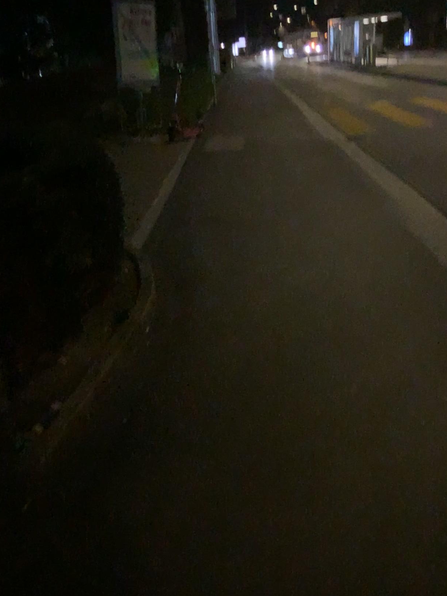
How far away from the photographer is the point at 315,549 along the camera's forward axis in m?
1.80

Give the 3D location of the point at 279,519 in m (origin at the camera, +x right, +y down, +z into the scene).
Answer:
(0.18, 0.72, 1.92)

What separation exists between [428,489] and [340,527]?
14.6 inches

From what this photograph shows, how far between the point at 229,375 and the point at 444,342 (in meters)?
1.14

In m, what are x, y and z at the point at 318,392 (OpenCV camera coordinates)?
(0.42, 0.42, 2.63)

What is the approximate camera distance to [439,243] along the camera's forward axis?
4515 millimetres

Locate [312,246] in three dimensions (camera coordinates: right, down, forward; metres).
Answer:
(0.68, -0.39, 4.49)

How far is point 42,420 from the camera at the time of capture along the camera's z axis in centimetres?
234

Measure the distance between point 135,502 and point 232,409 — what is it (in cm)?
66

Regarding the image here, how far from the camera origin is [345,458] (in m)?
2.20

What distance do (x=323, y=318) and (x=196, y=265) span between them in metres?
1.17

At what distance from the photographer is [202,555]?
179cm

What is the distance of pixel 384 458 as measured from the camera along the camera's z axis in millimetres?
2187

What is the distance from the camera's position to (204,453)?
2245mm

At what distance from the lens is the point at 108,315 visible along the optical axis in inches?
126

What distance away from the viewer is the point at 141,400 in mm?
2594

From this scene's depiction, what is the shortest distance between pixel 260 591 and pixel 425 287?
252 cm

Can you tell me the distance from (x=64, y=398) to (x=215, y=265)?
1894mm
